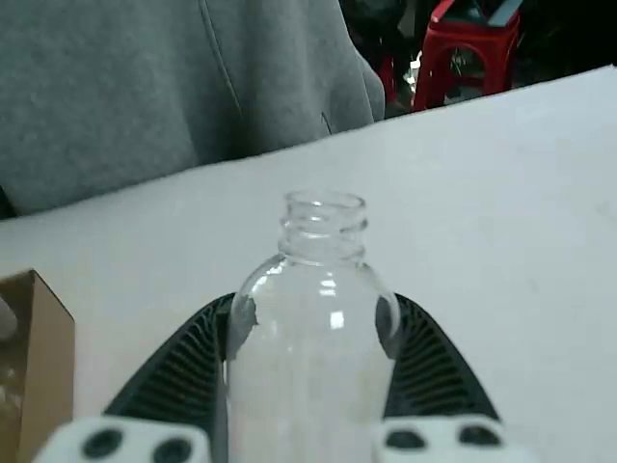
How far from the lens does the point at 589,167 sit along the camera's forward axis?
349 mm

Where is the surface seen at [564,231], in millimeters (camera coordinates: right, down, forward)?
(183, 3, 308)

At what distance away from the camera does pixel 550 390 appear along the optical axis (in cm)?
23.2

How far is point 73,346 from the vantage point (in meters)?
0.28

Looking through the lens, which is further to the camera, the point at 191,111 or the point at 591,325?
the point at 191,111

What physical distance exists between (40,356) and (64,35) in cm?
23.1

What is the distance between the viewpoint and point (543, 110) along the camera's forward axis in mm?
406

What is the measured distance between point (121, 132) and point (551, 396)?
14.19 inches

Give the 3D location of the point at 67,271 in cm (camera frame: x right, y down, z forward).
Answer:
(-18.0, 3.4, 33.6)

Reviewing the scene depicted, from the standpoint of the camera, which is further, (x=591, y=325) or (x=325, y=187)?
(x=325, y=187)

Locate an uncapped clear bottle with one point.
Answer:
[313,366]

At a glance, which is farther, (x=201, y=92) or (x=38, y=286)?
(x=201, y=92)

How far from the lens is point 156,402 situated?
85 millimetres

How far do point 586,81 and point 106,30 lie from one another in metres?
0.44

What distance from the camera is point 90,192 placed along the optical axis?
1.288 feet

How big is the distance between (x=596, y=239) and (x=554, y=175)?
0.225 ft

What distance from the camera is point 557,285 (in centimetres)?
27.8

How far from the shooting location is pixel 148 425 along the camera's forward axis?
0.07 m
